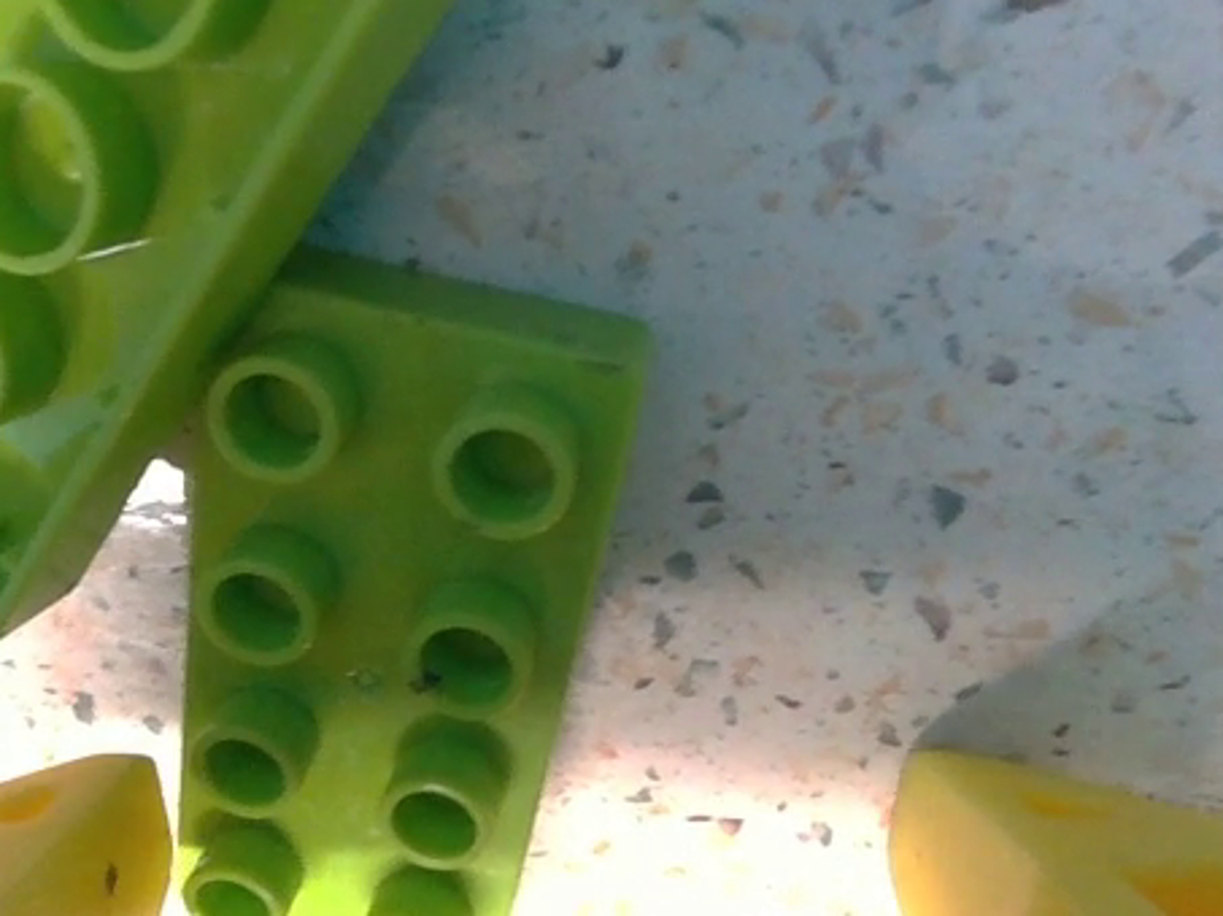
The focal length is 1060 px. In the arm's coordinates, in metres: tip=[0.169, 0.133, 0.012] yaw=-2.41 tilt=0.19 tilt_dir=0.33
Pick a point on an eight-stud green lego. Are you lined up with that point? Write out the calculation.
Eight-stud green lego: at (387, 649)
Going straight down, the gripper lands at: (527, 806)
Gap right in the image ≈ -0.010 m
Gap up in the image ≈ 0.019 m
Image right, in the arm's axes = (cos(yaw), sin(yaw)) = (cos(-2.41), sin(-2.41)) = (-0.744, -0.668)
Image up, in the arm's axes = (-sin(yaw), cos(yaw)) = (0.668, -0.744)
Move = gap right × image right + gap up × image up = -0.010 × (-0.744, -0.668) + 0.019 × (0.668, -0.744) = (0.020, -0.007) m
Target = tip + move = (0.169, 0.133) + (0.020, -0.007) = (0.189, 0.126) m
Distance to move = √(0.020² + (-0.007)²) = 0.021 m
Lined up (within 0.02 m)? 0.021 ≥ 0.02, so no
